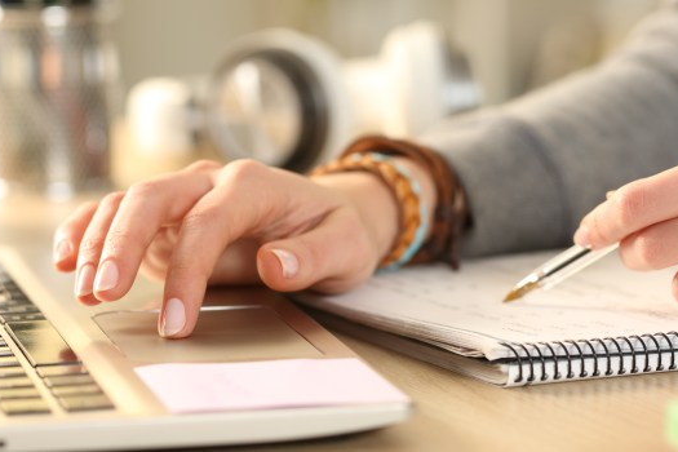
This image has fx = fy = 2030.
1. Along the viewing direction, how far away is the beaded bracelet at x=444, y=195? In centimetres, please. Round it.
approx. 86 cm
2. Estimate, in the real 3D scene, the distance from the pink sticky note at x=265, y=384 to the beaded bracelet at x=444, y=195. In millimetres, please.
approx. 261 mm
